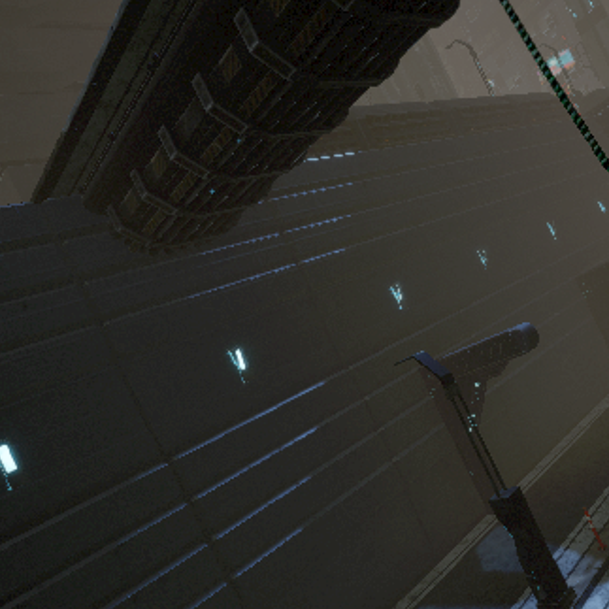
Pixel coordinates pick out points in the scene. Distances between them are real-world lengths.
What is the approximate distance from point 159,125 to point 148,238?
8.62 ft

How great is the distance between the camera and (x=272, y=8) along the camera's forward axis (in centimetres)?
897

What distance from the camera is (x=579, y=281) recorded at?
26.4 m

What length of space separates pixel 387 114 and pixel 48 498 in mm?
17823

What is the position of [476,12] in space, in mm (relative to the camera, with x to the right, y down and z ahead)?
(20029, -33310, 77390)

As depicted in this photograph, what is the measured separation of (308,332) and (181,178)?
19.6 ft

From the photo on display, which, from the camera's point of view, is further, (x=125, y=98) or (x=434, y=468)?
(x=434, y=468)

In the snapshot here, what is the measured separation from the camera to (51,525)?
1042 centimetres

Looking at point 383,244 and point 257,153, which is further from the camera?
point 383,244

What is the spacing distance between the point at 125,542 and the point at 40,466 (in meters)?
2.14

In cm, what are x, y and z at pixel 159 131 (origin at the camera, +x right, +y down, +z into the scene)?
(-254, -293, 1119)

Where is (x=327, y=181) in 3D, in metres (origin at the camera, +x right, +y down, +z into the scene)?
(0.67, -3.51, 18.86)

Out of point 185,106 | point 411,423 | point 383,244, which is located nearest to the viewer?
point 185,106

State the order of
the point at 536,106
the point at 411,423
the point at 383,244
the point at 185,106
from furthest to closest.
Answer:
the point at 536,106 > the point at 383,244 > the point at 411,423 > the point at 185,106

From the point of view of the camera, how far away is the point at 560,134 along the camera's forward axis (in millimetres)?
30780

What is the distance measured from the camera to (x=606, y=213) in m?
31.5

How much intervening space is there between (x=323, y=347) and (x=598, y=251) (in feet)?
60.9

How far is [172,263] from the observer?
1431cm

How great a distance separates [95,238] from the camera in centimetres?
1336

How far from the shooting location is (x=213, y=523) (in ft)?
40.2

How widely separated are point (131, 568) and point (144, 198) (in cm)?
711

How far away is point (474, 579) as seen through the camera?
1370 centimetres

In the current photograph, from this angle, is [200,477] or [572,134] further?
[572,134]
